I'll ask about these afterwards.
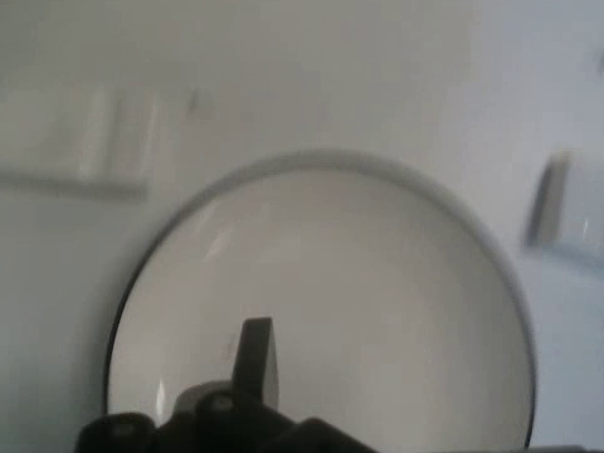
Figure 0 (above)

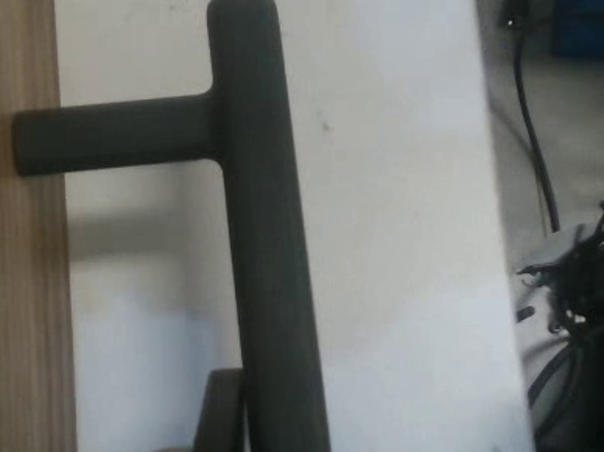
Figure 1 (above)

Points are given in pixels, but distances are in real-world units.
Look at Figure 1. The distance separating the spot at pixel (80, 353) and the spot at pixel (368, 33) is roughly one hundred twenty-two millimetres.
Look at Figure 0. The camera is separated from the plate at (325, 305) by three hundred sixty millimetres.
